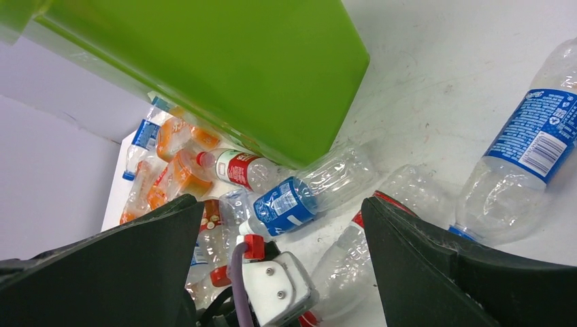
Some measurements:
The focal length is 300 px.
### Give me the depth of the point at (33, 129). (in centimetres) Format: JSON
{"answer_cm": 83}

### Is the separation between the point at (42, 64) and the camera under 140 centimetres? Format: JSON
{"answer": true}

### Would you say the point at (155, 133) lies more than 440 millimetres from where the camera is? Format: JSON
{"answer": true}

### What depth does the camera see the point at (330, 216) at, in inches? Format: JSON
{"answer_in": 16}

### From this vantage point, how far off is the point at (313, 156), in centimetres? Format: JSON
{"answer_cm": 44}

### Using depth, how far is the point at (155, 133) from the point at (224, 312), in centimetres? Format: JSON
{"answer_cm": 66}

